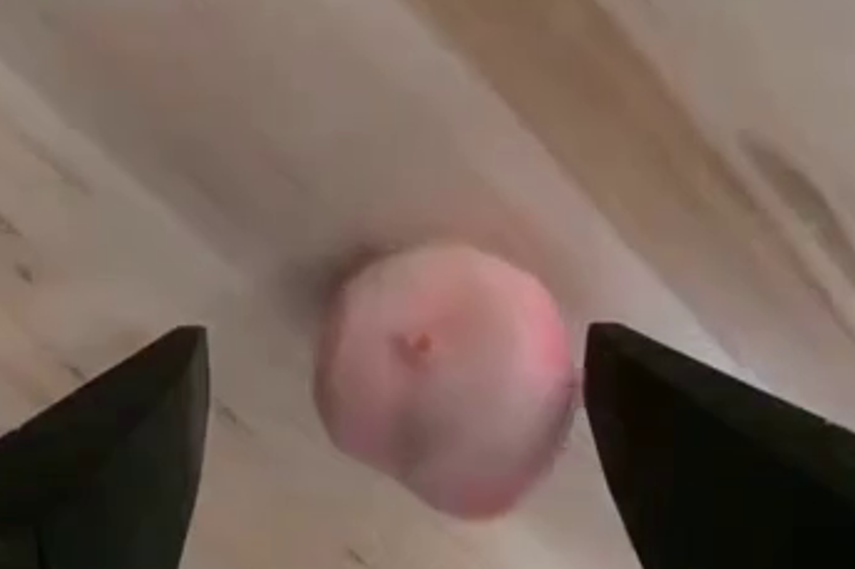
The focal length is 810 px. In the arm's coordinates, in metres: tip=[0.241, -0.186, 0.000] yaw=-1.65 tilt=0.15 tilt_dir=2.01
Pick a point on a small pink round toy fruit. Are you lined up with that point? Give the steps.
Small pink round toy fruit: pixel (446, 376)
Where the gripper would land: (410, 357)
Offset right in the picture ≈ 0.004 m
Offset up in the picture ≈ 0.009 m (measured parallel to the ground, though from here the point appears below the landing spot)
Picture right, in the arm's axes = (cos(yaw), sin(yaw)) = (cos(-1.65), sin(-1.65)) = (-0.079, -0.997)
Picture up, in the arm's axes = (-sin(yaw), cos(yaw)) = (0.997, -0.079)
Move = offset right × picture right + offset up × picture up = 0.004 × (-0.079, -0.997) + 0.009 × (0.997, -0.079) = (0.009, -0.005) m
Goal = tip + move = (0.241, -0.186) + (0.009, -0.005) = (0.250, -0.191) m
Distance to move = √(0.009² + (-0.005)²) = 0.010 m
Lined up (within 0.02 m)? 0.010 < 0.02, so yes
